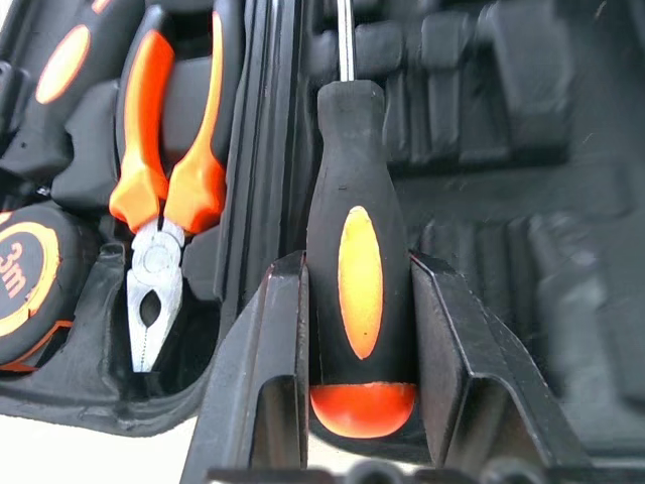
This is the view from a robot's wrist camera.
camera range to the spot at <585, 432>: 0.09m.
camera range to the spot at <445, 215>: 0.12m.
camera range to the screwdriver seen at <357, 267>: 0.08m.
